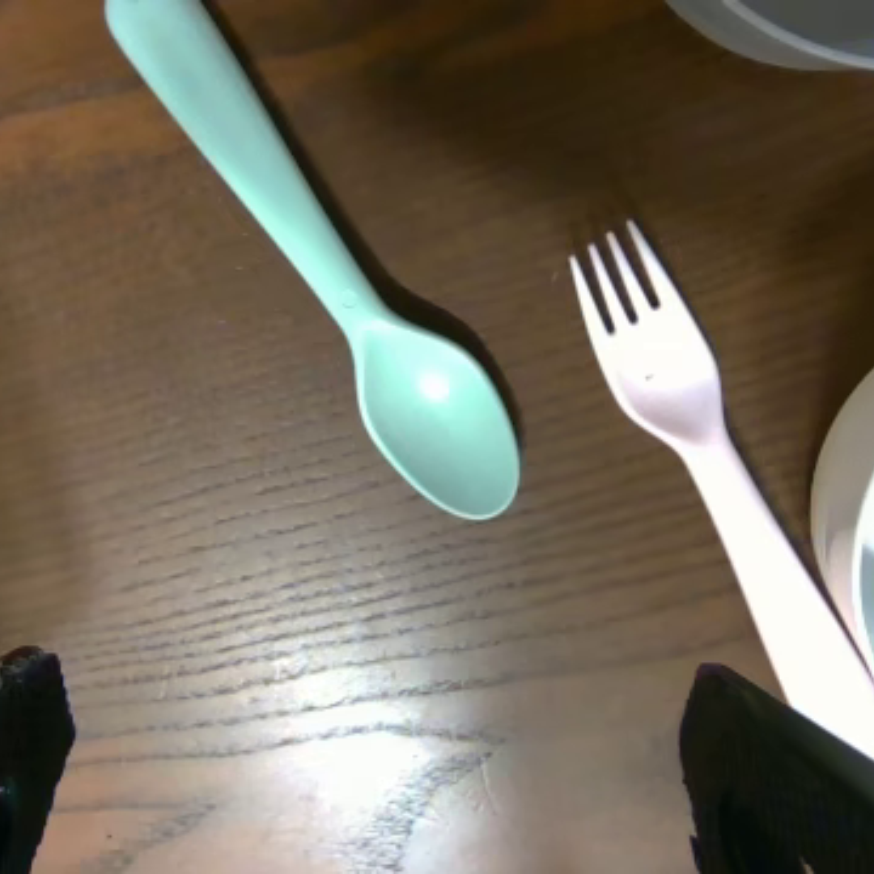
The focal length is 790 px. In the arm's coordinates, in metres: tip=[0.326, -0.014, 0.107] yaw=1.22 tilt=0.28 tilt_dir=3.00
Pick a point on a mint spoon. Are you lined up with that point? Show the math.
Mint spoon: at (433, 411)
Where the gripper would land: (392, 494)
Gap right in the image ≈ 0.011 m
Gap up in the image ≈ 0.023 m
Image right, in the arm's axes = (cos(yaw), sin(yaw)) = (cos(1.22), sin(1.22)) = (0.344, 0.939)
Image up, in the arm's axes = (-sin(yaw), cos(yaw)) = (-0.939, 0.344)
Move = gap right × image right + gap up × image up = 0.011 × (0.344, 0.939) + 0.023 × (-0.939, 0.344) = (-0.018, 0.018) m
Target = tip + move = (0.326, -0.014) + (-0.018, 0.018) = (0.308, 0.004) m
Length of the move = √((-0.018)² + 0.018²) = 0.025 m
Lined up (within 0.02 m)? 0.025 ≥ 0.02, so no
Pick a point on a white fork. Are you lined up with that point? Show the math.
White fork: at (654, 353)
Where the gripper would land: (392, 494)
Gap right in the image ≈ 0.065 m
Gap up in the image ≈ 0.039 m
Image right, in the arm's axes = (cos(yaw), sin(yaw)) = (cos(1.22), sin(1.22)) = (0.344, 0.939)
Image up, in the arm's axes = (-sin(yaw), cos(yaw)) = (-0.939, 0.344)
Move = gap right × image right + gap up × image up = 0.065 × (0.344, 0.939) + 0.039 × (-0.939, 0.344) = (-0.014, 0.074) m
Target = tip + move = (0.326, -0.014) + (-0.014, 0.074) = (0.312, 0.060) m
Length of the move = √((-0.014)² + 0.074²) = 0.075 m
Lined up (within 0.02 m)? 0.075 ≥ 0.02, so no
